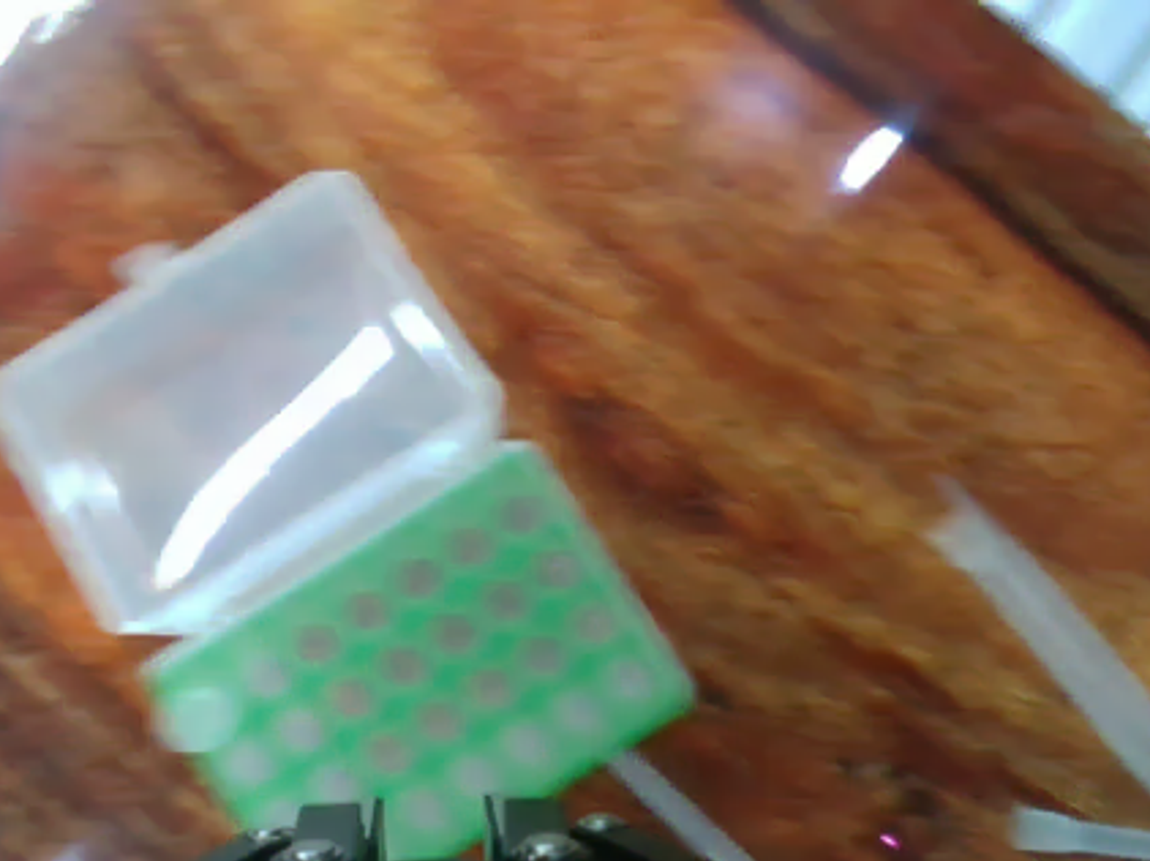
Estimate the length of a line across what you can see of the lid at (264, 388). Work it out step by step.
Physical size ≈ 16.9 cm
Opposite edges: (49, 528), (427, 284)
Apparent size = sqrt((427 - 49)^2 + (528 - 284)^2) = 450 px
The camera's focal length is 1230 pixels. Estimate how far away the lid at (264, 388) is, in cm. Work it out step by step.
Distance = focal length * physical size / apparent size = 1230 * 16.9 / 450 = 46.2 cm
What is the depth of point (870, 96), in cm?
46.2
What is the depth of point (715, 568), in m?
0.466
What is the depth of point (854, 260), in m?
0.463
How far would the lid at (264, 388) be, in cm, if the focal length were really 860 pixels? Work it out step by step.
Distance = focal length * physical size / apparent size = 860 * 16.9 / 450 = 32.3 cm
